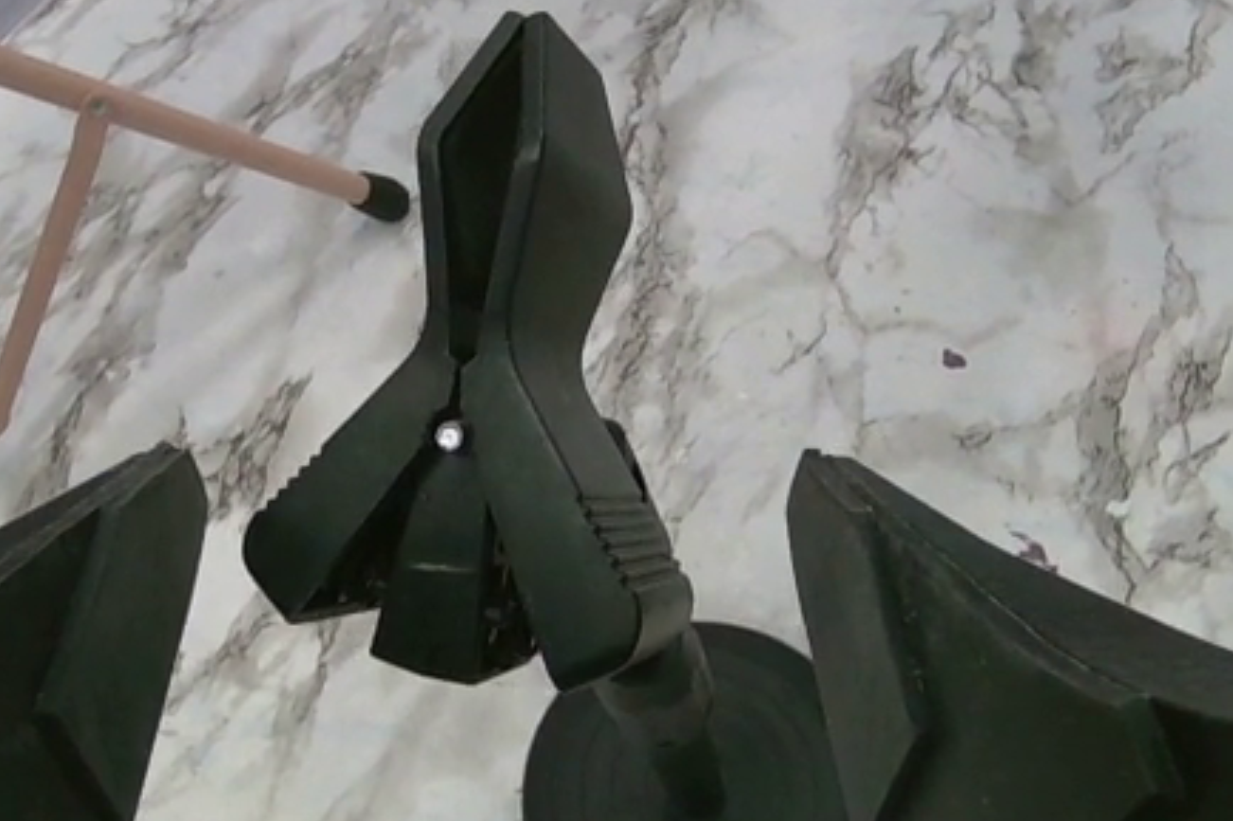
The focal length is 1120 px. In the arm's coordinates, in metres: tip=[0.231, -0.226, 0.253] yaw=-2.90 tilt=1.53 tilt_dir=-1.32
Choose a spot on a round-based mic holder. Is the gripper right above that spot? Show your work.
Round-based mic holder: at (473, 507)
Spot straight below the gripper: (493, 484)
Error right in the image ~ 0.002 m
Error up in the image ~ -0.012 m
Image right, in the arm's axes = (cos(yaw), sin(yaw)) = (cos(-2.90), sin(-2.90)) = (-0.971, -0.239)
Image up, in the arm's axes = (-sin(yaw), cos(yaw)) = (0.239, -0.971)
Move = error right * image right + error up * image up = 0.002 * (-0.971, -0.239) + (-0.012) * (0.239, -0.971) = (-0.005, 0.011) m
New position = tip + move = (0.231, -0.226) + (-0.005, 0.011) = (0.226, -0.215) m
Length of the move = sqrt((-0.005)**2 + 0.011**2) = 0.012 m
Lined up (within 0.02 m)? 0.012 < 0.02, so yes
